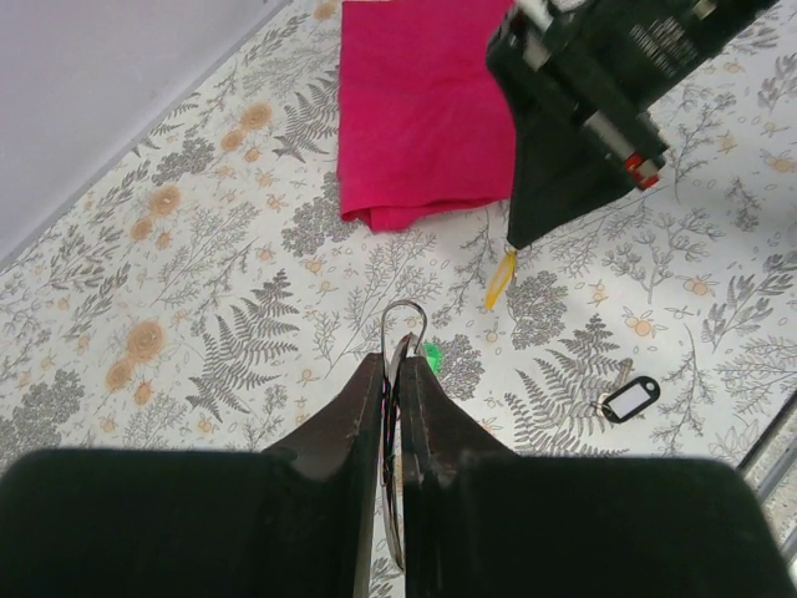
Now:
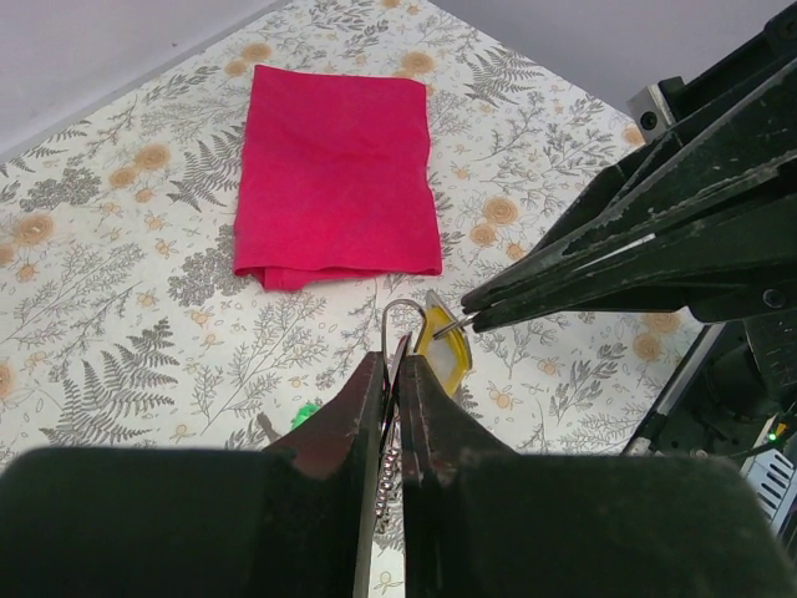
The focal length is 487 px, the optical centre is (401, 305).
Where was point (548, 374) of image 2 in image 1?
[698, 294]
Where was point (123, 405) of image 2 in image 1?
[254, 354]
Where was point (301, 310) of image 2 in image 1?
[411, 249]
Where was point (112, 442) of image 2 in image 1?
[248, 388]
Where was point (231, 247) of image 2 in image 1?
[336, 193]
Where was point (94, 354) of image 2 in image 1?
[224, 309]
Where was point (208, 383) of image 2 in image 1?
[327, 328]
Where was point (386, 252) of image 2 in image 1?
[496, 176]
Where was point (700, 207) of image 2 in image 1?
moved
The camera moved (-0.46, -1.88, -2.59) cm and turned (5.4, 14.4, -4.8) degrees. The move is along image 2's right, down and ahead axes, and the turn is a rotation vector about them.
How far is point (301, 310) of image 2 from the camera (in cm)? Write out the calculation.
In image 1: (411, 249)
Lens distortion: small
With the camera's turn undone = (411, 249) rotated by (-5.4, -14.4, 4.8) degrees = (290, 290)
Parallax in y = 290 − 310 = -20 px
Pixels from centre = 290 − 305 = -15 px
Depth = (focal length × move down − pixels from centre × move ahead) / parallax = (487 × (-1.88) − (-15) × (-2.59)) / (-20) = (-915.56 − 38.85) / (-20) = -954.41 / (-20) = 47.7 cm
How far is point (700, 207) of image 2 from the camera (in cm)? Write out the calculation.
In image 1: it moved, so can't triangulate
Depth by eye ≈ 10.3 cm
